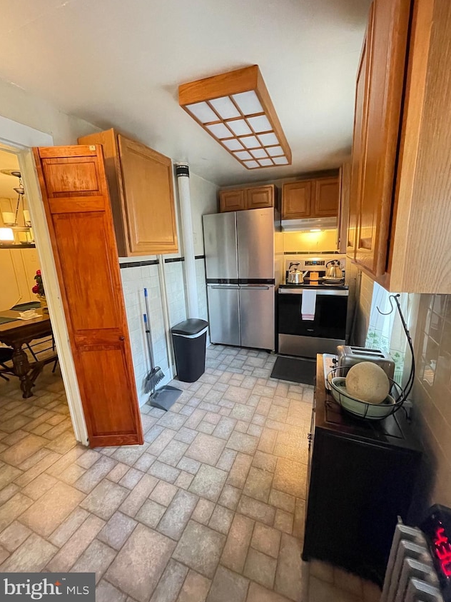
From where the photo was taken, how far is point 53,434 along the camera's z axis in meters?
2.04

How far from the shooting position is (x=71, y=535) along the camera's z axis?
4.31 feet

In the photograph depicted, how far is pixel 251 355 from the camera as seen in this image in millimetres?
3362

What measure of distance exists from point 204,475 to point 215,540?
386 millimetres

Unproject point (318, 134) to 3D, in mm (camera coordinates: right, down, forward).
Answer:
(815, -1456, 2080)

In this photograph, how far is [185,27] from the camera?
102cm

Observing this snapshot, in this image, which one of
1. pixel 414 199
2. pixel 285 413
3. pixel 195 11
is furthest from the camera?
pixel 285 413

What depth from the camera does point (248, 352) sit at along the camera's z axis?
3453mm

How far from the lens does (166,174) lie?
2063 mm

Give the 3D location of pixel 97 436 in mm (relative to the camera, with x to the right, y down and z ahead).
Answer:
(-1018, 1077, 1897)

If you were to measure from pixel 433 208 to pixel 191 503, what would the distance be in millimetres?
1827

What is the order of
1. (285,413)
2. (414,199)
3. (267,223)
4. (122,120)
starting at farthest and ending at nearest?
(267,223)
(285,413)
(122,120)
(414,199)

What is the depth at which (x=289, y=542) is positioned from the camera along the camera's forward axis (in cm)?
125

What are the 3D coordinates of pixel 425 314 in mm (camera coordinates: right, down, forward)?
(883, 59, 1053)

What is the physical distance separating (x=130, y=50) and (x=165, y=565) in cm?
250

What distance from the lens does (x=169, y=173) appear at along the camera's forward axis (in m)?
2.09

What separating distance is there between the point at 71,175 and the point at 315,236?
3.00 metres

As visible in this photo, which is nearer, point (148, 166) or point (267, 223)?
point (148, 166)

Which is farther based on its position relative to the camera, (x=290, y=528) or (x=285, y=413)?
(x=285, y=413)

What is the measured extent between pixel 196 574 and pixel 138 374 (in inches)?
59.3

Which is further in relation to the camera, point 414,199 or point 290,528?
point 290,528

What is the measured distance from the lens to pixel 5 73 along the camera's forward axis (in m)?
1.26

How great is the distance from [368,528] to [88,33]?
2.45 metres
